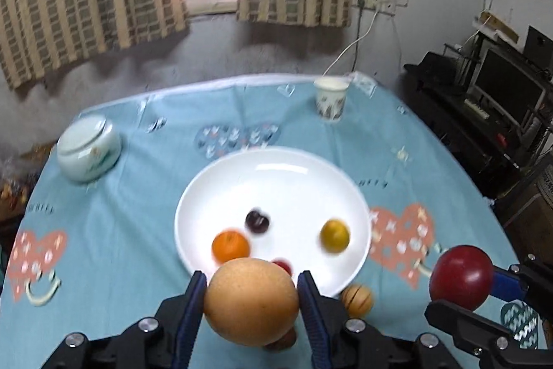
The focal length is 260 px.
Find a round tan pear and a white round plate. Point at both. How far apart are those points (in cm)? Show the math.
Round tan pear: at (252, 305), depth ≈ 10.0 cm
White round plate: at (292, 167), depth ≈ 39.5 cm
Gap across the image ≈ 12.4 cm
Depth gap = 39.5 − 10.0 = 29.5 cm
Total distance = √(gap across the image² + depth gap²) = √(12.4² + 29.5²) = 32.0 cm
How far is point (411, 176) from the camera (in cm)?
39.7
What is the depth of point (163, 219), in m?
0.359
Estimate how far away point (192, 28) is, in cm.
83.2
